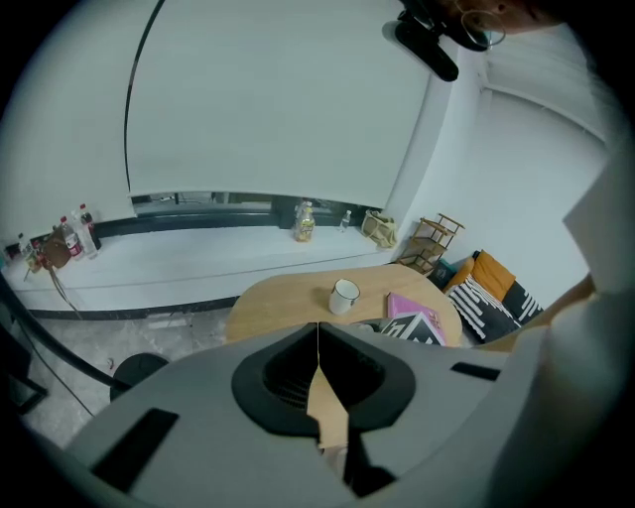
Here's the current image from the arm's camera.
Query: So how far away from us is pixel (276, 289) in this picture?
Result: Approx. 473 mm.
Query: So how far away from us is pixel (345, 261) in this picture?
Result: Approx. 1113 mm.
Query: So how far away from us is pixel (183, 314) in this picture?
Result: Approx. 668 mm.
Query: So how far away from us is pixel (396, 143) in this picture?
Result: Approx. 921 mm.
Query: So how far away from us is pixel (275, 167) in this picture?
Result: Approx. 673 mm.
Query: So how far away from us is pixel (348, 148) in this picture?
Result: Approx. 790 mm.
